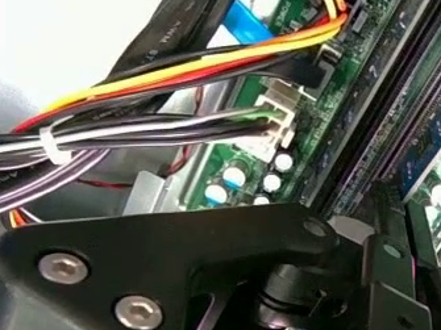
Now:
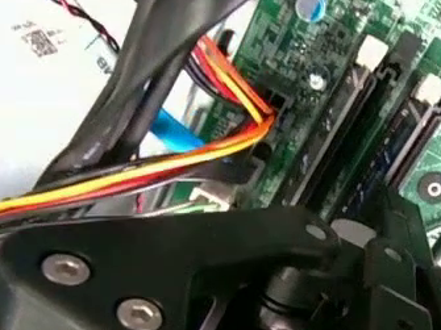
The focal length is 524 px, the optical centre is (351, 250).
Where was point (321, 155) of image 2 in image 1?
[393, 61]
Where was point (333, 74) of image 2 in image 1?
out of view
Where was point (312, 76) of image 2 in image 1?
out of view
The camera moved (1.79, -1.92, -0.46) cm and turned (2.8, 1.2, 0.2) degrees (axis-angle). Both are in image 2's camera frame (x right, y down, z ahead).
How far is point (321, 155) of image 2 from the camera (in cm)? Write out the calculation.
Match in image 1: (393, 61)
Lens distortion: small
Without the rotation = (393, 61) rotated by (-2.8, -1.2, -0.2) degrees = (381, 90)
Disparity in y = 90 − 155 = -65 px
Pixels from centre = 90 − 250 = -160 px
Depth = (focal length × move down − pixels from centre × move ahead) / disparity = (524 × (-1.92) − (-160) × (-0.46)) / (-65) = (-1006.08 − 73.6) / (-65) = -1079.68 / (-65) = 16.6 cm
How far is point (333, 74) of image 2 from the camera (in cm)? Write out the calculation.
Match in image 1: out of view, so can't triangulate
Depth ≈ 16.4 cm
